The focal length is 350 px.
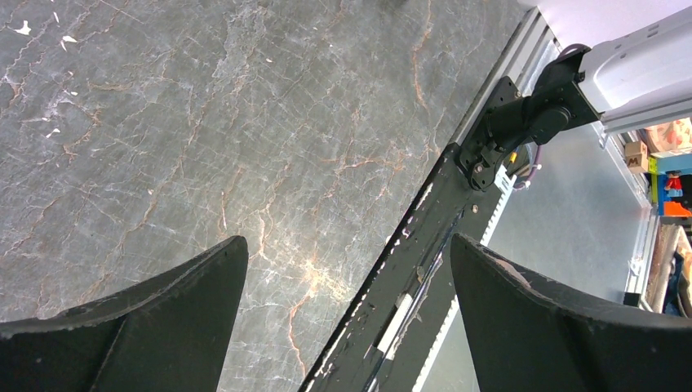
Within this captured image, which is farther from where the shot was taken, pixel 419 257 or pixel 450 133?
pixel 450 133

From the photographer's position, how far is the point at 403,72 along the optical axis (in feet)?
1.48

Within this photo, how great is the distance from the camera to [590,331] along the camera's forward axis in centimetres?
6.2

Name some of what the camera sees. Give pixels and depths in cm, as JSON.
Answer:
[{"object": "black mounting rail", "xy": [425, 246], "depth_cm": 43.0}]

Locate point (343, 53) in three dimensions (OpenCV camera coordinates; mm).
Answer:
(-10, -164, 402)

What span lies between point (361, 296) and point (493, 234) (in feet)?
0.77

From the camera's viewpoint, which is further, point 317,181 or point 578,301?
point 317,181

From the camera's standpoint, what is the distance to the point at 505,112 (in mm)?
480

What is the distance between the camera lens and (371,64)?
42.2 cm

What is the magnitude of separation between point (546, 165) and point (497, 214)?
16.7 centimetres

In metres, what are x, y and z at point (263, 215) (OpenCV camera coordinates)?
(-0.083, 0.017, 0.330)

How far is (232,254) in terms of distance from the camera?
12.8cm

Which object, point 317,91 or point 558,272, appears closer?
point 317,91

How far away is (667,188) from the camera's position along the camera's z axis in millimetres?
813

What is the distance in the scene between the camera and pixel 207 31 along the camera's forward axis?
0.32m

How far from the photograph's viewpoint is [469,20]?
0.54 meters

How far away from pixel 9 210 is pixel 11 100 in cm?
7.7

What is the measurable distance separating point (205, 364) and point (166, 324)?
0.03 meters
